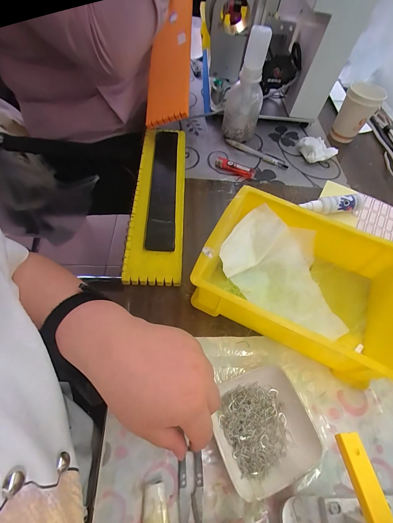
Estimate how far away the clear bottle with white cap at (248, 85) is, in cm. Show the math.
Edges: (257, 25), (237, 142)
True size ≈ 22.2 cm
Size in pixels = sqrt((257 - 237)^2 + (142 - 25)^2) = 119 px
Focal length ≈ 250 px
Distance = focal length * true size / size in pixels = 250 * 22.2 / 119 = 46.6 cm
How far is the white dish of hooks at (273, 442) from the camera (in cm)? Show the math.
Edges: (238, 376), (288, 486)
True size ≈ 12.6 cm
Size in pixels = sqrt((288 - 238)^2 + (486 - 376)^2) = 121 px
Distance = focal length * true size / size in pixels = 250 * 12.6 / 121 = 26.0 cm
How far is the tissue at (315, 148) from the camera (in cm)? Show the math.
Edges: (298, 150), (338, 150)
True size ≈ 8.2 cm
Size in pixels = 338 - 298 = 40 px
Distance = focal length * true size / size in pixels = 250 * 8.2 / 40 = 51.2 cm
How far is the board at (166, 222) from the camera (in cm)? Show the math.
Edges: (158, 129), (151, 286)
True size ≈ 26.1 cm
Size in pixels = sqrt((158 - 151)^2 + (286 - 129)^2) = 157 px
Distance = focal length * true size / size in pixels = 250 * 26.1 / 157 = 41.6 cm
